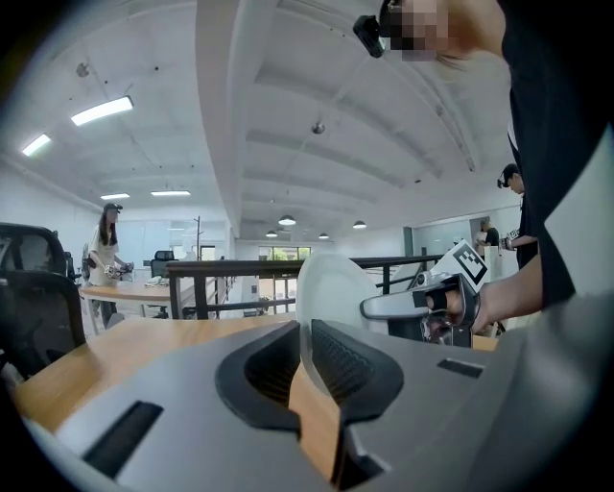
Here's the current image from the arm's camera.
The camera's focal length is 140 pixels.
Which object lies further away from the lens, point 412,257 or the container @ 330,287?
point 412,257
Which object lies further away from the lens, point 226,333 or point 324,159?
point 324,159
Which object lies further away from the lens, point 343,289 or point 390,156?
point 390,156
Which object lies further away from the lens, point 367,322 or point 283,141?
point 283,141
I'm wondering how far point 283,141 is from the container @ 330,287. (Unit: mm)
4031
